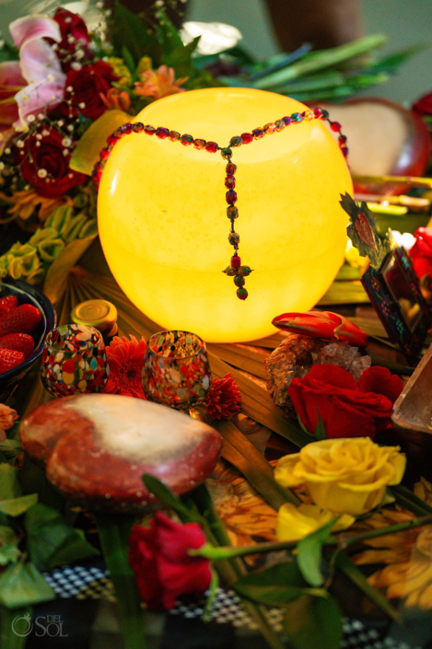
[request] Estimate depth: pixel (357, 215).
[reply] 77.5 cm or so.
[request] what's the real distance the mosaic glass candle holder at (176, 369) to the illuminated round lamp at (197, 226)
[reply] About 12.4 cm, straight-line.
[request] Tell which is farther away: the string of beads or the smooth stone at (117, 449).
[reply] The string of beads, I'd say.
